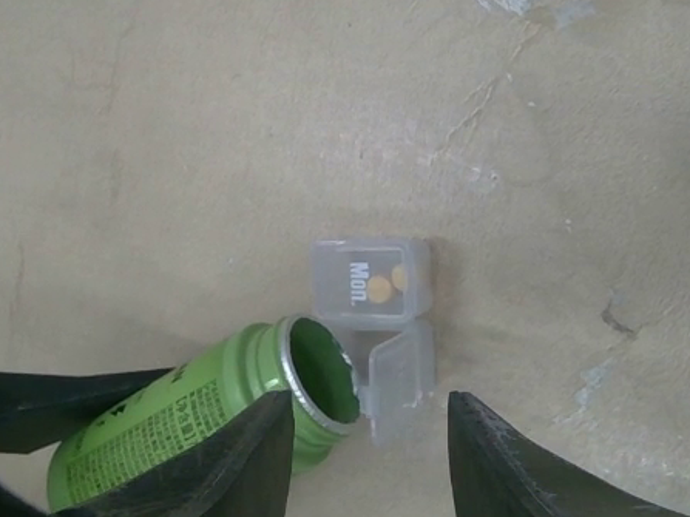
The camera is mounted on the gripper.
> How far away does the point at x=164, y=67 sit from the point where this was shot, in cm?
29.3 centimetres from the camera.
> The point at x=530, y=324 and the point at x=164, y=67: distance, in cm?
I get 18.9 centimetres.
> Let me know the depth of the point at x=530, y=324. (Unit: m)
Approximately 0.226 metres.
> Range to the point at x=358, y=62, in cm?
The camera is 24.8 centimetres from the point at x=358, y=62.
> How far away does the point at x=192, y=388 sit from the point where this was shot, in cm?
Roughly 21.0 centimetres from the viewpoint.
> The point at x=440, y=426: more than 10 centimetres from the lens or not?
yes
